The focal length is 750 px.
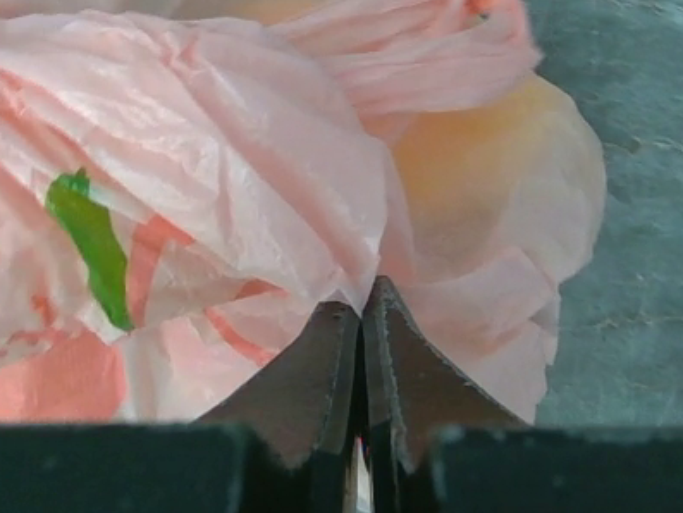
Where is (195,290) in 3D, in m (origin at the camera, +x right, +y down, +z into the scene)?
(-0.030, 0.007, 0.157)

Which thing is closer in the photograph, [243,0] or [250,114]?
[250,114]

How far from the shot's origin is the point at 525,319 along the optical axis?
0.195m

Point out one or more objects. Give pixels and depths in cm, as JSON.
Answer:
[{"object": "bag", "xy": [109, 152], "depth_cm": 15.0}]

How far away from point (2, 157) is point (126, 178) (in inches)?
1.23

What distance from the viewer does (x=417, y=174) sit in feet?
0.721

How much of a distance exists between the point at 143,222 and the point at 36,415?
0.242 ft

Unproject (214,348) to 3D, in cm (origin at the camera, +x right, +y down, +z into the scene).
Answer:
(-2.8, 2.0, 16.8)

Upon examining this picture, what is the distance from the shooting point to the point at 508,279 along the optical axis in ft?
0.638

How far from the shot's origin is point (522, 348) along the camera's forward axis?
0.195 m

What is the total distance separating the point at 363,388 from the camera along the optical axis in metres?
0.097

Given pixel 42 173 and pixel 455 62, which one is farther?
pixel 455 62

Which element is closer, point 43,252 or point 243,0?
point 43,252

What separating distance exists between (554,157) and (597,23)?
0.187ft

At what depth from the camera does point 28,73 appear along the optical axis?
151mm

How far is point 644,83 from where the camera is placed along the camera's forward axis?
0.244 metres

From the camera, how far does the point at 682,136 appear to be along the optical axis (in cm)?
24.3

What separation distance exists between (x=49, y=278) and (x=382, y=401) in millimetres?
106
